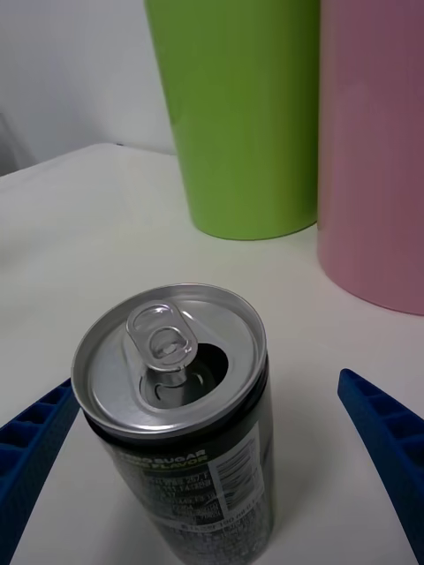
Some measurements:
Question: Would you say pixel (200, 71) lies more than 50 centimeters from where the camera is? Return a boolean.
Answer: False

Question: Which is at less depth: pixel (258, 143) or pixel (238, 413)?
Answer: It's pixel (238, 413).

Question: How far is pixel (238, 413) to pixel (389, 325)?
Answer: Straight line: 18.0 centimeters.

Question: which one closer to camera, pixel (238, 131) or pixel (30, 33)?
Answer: The closer one is pixel (238, 131).

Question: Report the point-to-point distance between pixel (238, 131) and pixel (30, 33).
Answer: Estimated: 71.7 centimeters.

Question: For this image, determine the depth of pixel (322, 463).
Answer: It's about 16.2 centimeters away.

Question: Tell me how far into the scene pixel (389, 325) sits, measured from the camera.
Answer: Close to 22.4 centimeters.

